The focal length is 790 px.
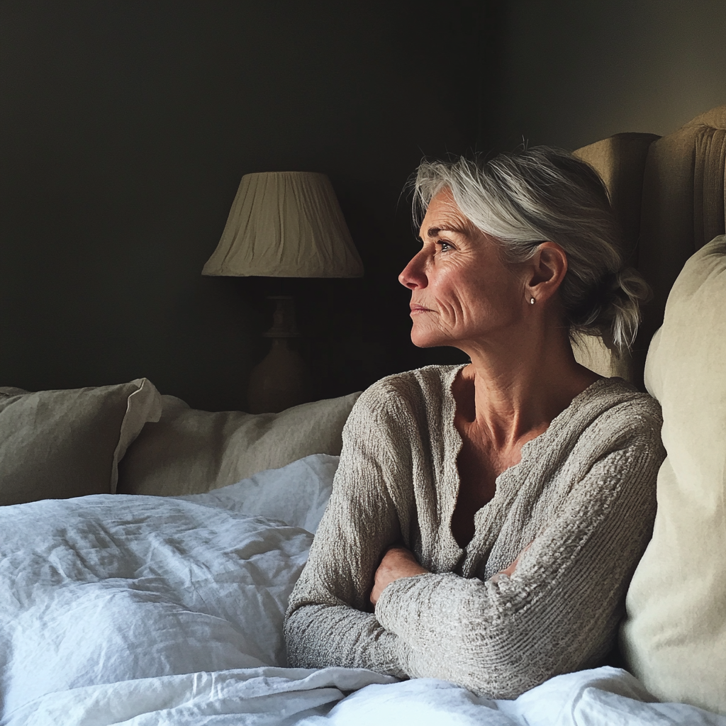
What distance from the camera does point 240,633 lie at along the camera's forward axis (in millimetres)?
1045

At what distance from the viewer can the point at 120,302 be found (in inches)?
98.4

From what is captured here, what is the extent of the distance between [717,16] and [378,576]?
1.24 metres

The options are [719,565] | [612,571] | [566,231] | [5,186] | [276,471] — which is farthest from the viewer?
[5,186]

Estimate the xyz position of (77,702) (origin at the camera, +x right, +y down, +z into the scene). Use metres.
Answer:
(-0.29, 0.35, 0.81)

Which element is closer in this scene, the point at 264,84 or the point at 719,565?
the point at 719,565

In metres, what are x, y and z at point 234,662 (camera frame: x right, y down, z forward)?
(-0.15, 0.36, 0.95)

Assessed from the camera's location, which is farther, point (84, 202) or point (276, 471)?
point (84, 202)

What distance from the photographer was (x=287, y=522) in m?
1.50

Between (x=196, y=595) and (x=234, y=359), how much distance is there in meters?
1.65

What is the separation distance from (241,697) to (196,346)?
6.20 ft

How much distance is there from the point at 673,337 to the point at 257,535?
28.4 inches

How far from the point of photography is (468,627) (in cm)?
84

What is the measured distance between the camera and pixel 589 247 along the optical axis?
1.10 metres

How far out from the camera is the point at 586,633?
0.84m

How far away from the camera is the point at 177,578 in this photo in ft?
3.71

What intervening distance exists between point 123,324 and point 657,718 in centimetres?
214

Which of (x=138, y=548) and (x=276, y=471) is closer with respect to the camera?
(x=138, y=548)

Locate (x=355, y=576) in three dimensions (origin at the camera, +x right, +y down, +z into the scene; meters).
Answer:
(-0.01, 0.29, 1.08)

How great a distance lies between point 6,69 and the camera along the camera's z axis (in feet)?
7.54

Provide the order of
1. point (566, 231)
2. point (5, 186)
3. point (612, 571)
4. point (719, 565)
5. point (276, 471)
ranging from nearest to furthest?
point (719, 565)
point (612, 571)
point (566, 231)
point (276, 471)
point (5, 186)

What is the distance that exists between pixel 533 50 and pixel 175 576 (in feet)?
6.19

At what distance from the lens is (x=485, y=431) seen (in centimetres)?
116
